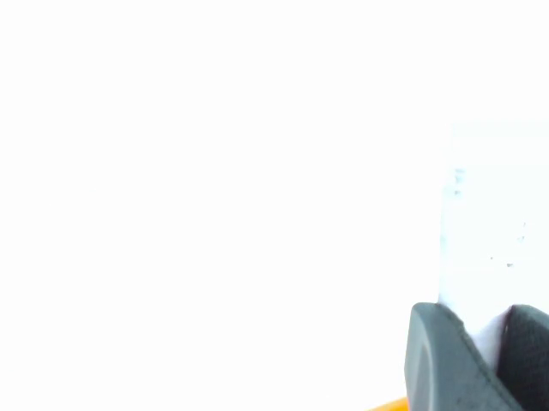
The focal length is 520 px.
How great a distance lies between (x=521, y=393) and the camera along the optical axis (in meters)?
0.103

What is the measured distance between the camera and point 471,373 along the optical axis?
0.085 metres

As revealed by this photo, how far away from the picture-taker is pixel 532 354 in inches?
3.89

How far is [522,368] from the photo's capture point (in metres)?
0.102

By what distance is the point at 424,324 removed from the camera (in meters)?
0.102

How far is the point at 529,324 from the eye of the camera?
0.331 ft

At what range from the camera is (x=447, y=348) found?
92 mm

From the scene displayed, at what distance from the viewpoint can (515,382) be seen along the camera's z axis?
10.5cm
